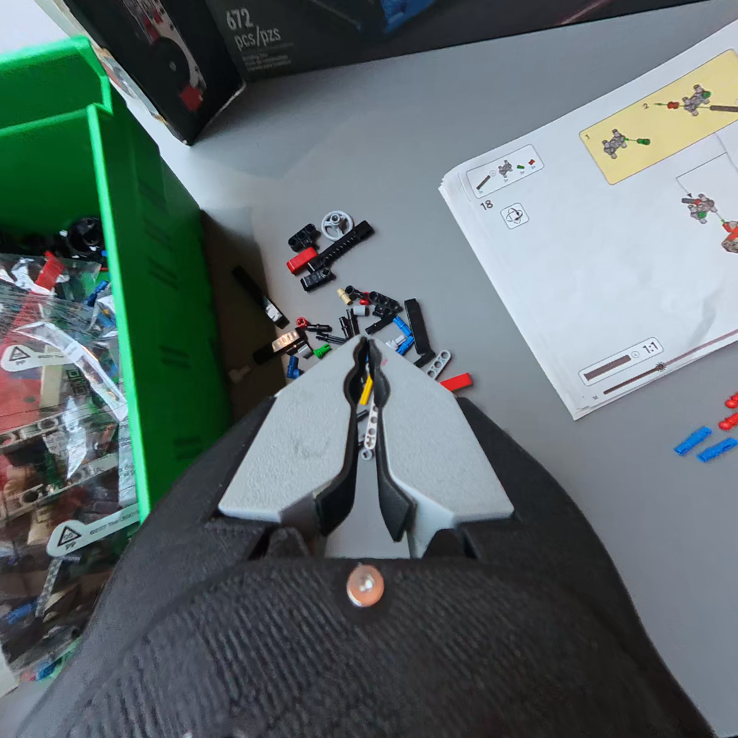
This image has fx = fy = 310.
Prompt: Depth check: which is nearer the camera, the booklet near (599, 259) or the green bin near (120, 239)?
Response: green bin

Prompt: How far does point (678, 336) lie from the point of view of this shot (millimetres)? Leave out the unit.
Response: 205

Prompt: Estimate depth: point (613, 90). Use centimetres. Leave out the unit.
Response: 22.9

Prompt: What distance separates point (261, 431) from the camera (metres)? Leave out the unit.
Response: 0.083

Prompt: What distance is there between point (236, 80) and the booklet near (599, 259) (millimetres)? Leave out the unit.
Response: 304

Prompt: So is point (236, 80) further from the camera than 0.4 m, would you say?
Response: No.

